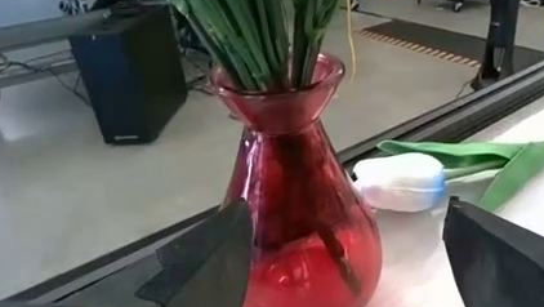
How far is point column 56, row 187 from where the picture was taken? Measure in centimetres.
197.2 cm.
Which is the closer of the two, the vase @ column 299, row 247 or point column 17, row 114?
The vase @ column 299, row 247.
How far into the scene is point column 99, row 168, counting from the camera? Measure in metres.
2.070 m.
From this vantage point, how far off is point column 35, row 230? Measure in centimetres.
171.8 cm.
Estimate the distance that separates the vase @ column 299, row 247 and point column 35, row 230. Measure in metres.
1.845 m.
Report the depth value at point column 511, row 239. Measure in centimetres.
7.7 cm.
